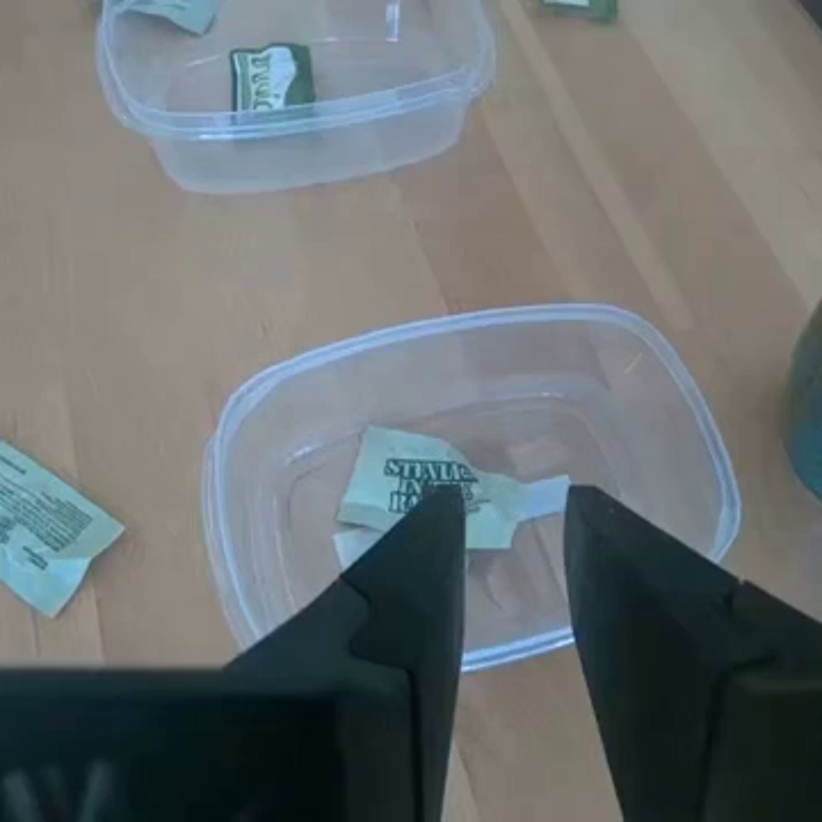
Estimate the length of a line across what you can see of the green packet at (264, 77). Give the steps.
Physical size ~ 3.4 cm
Edge pixels: (234, 79), (312, 75)
Size in pixels = sqrt((312 - 234)**2 + (79 - 75)**2) = 78 px
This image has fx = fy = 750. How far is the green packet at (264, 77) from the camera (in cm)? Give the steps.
Depth = focal length * physical size / size in pixels = 750 * 3.4 / 78 = 32.7 cm
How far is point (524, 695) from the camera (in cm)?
22.7
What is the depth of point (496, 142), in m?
0.326
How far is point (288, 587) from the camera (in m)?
0.235
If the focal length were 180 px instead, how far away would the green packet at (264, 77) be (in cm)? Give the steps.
Depth = focal length * physical size / size in pixels = 180 * 3.4 / 78 = 7.8 cm
